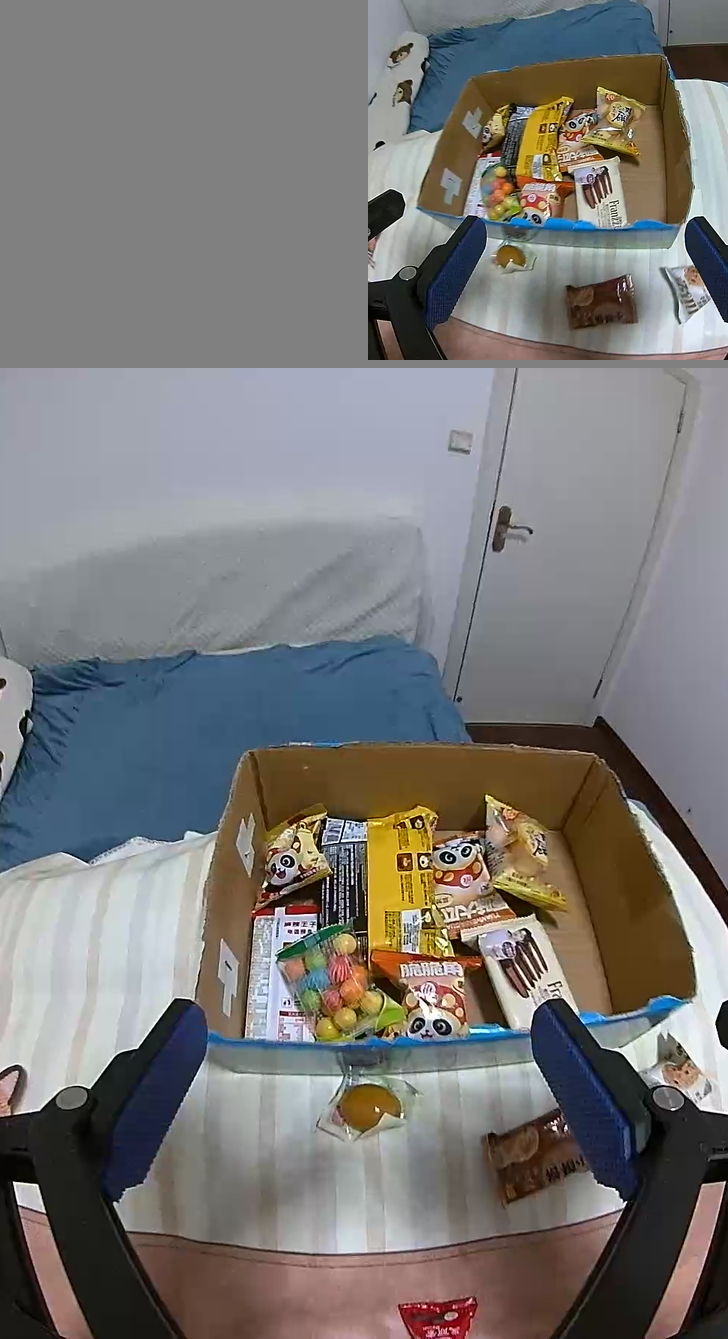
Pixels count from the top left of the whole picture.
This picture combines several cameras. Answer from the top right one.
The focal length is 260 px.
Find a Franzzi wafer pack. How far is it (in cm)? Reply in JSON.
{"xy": [601, 193], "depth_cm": 34.1}
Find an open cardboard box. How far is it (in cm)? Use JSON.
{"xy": [677, 163], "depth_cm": 31.0}
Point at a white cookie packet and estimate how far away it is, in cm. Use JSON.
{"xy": [687, 291], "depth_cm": 26.2}
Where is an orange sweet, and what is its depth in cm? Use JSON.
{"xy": [508, 257], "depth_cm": 32.2}
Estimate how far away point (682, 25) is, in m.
1.614
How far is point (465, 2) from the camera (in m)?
1.356
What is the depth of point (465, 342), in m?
0.278
